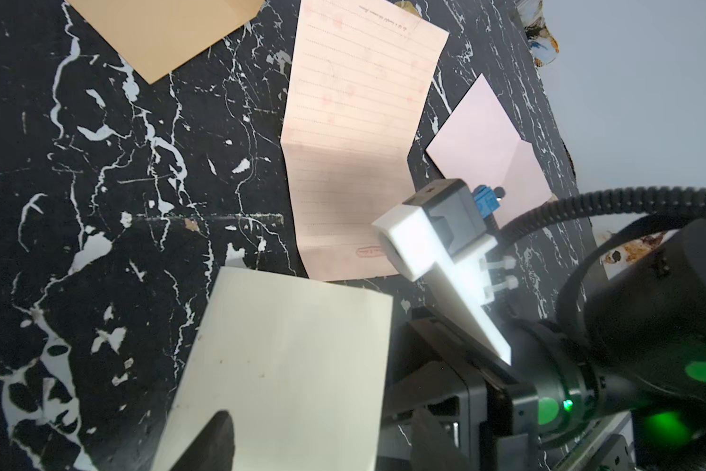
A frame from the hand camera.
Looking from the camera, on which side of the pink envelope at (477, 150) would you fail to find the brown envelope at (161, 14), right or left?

right

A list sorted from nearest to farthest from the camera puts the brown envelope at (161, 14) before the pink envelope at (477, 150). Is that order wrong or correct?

correct

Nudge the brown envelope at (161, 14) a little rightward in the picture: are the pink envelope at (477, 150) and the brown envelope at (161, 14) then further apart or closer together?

closer together

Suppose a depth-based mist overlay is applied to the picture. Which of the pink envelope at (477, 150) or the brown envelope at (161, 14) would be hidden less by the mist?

the brown envelope

